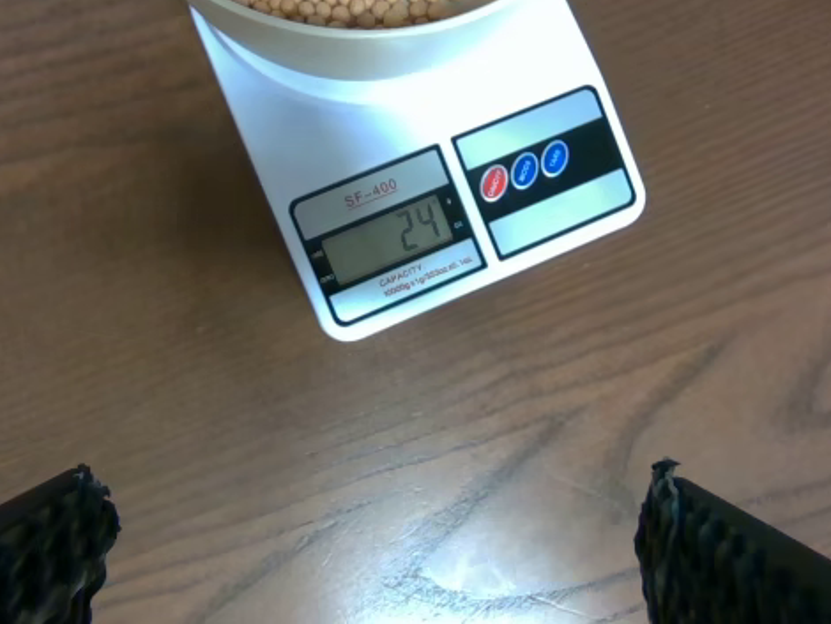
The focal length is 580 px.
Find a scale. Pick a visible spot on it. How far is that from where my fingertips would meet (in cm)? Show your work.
Where the fingertips would meet: pixel (372, 509), depth: about 9.5 cm
Scale: pixel (448, 172), depth: about 23.7 cm
Ahead = object depth - fingertip depth = 23.7 - 9.5 = 14.2 cm
Right of the fingertips: about 3.0 cm
Down from the fingertips: about -8.9 cm
Total distance = sqrt(ahead^2 + right^2 + down^2) = sqrt(14.2^2 + 3.0^2 + (-8.9)^2) = 17.0 cm
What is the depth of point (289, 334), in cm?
24.6
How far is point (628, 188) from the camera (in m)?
0.244
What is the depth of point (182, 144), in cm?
25.2
